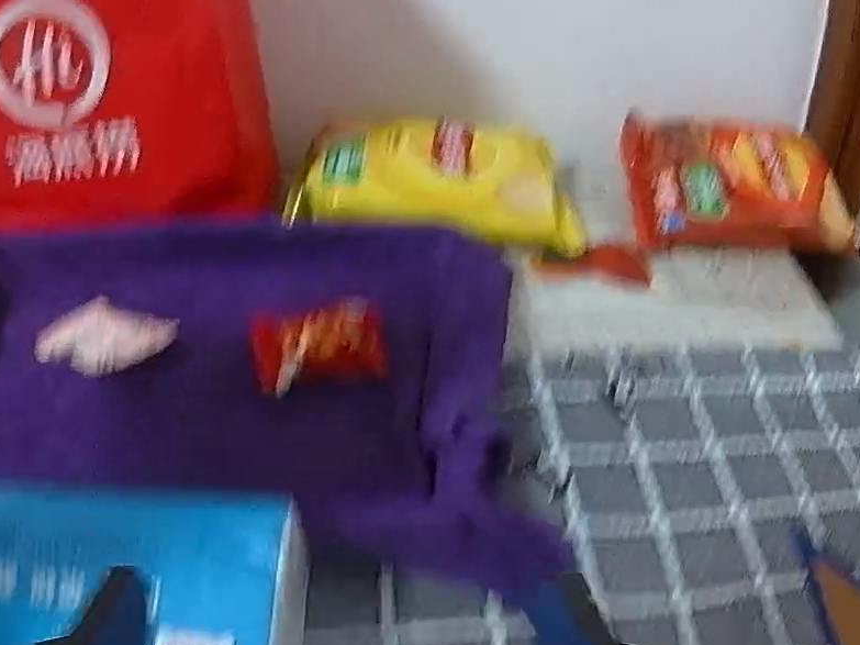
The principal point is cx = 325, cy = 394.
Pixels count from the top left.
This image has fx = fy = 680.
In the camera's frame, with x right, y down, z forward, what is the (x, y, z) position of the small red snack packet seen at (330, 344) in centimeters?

-0.5, -3.0, 33.4

